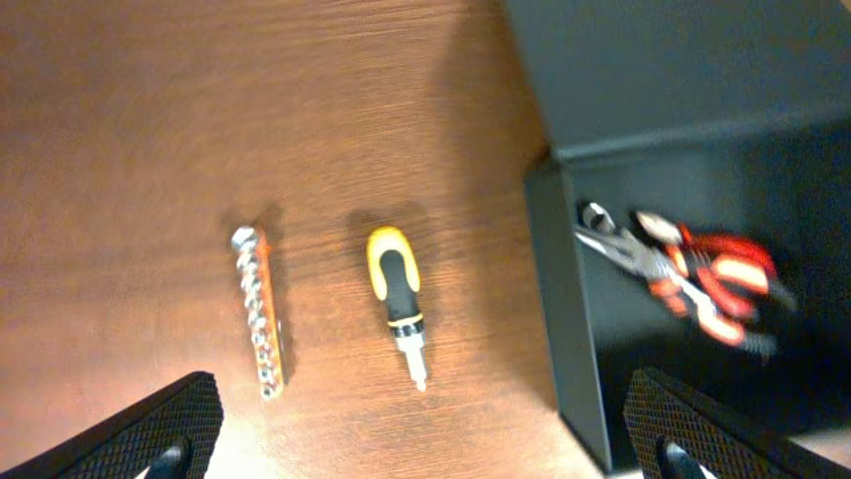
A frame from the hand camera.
1. Is the screwdriver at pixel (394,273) on the gripper's right or left side?
left
2. Distance the end effector must still advance to come level with the screwdriver? [centimetres]
about 17.8 centimetres
